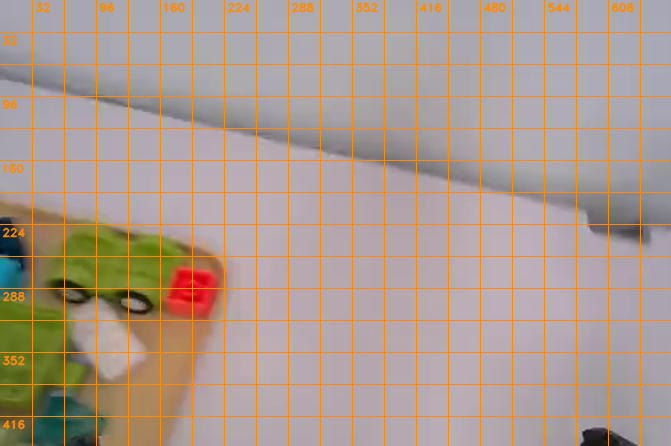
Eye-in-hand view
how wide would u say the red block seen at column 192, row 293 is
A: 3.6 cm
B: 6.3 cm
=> A
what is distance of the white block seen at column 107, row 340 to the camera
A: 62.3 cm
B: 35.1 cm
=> B
